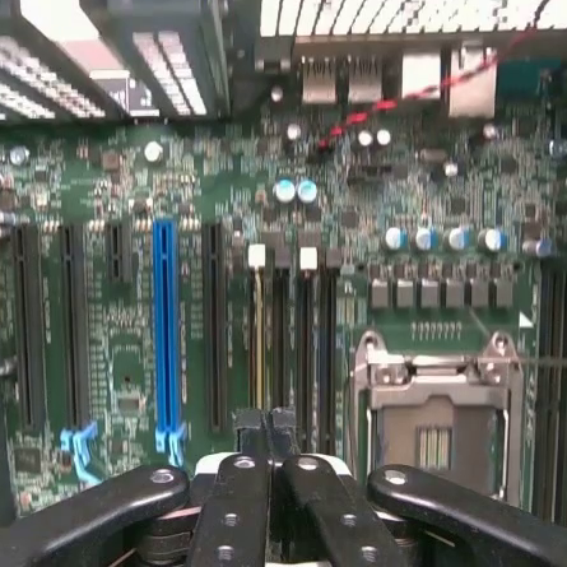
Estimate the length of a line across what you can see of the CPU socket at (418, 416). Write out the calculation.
Actual span ≈ 7.3 cm
Endpoints: (354, 416), (520, 418)
Span in pixels = √((520 - 354)² + (418 - 416)²) = 166 px
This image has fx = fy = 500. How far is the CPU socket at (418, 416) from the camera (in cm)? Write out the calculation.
Distance from the camera = focal length · actual span / span in pixels = 500 · 7.3 / 166 = 22.0 cm
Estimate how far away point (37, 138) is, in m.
0.218
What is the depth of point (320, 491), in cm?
9.5
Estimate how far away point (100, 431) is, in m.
0.228
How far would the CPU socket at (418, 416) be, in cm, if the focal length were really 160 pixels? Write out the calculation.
Distance from the camera = focal length · actual span / span in pixels = 160 · 7.3 / 166 = 7.0 cm
